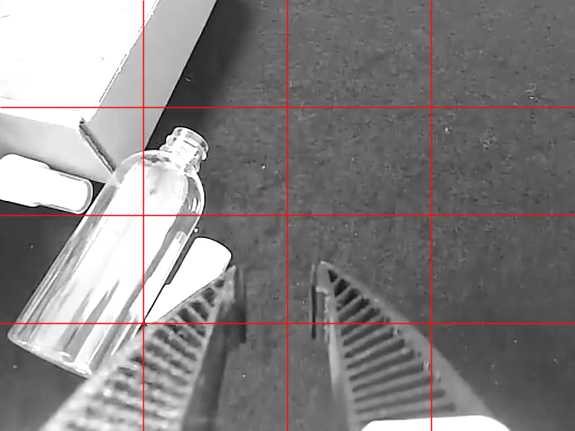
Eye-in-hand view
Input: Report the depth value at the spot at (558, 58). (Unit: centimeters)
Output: approximately 24.3 centimeters
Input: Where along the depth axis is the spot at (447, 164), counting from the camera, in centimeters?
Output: approximately 22.4 centimeters
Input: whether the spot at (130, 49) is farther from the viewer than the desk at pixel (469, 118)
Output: no
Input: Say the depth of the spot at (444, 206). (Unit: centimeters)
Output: approximately 21.6 centimeters
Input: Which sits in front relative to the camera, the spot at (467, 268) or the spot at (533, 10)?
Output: the spot at (467, 268)
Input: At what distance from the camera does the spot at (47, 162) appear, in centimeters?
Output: approximately 22.9 centimeters
